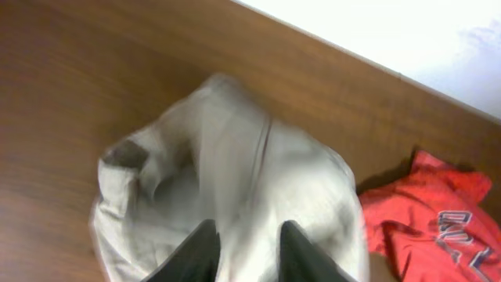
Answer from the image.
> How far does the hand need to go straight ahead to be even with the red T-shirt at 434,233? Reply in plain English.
The forward distance from the fingertips along the approach axis to the red T-shirt at 434,233 is 23.7 centimeters.
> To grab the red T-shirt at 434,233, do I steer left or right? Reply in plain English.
With the gripper as reference, the red T-shirt at 434,233 sits to the right.
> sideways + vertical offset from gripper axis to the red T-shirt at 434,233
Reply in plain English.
The sideways and vertical offset from the gripper's axis to the red T-shirt at 434,233 is 29.9 centimeters to the right and 23.5 centimeters down.
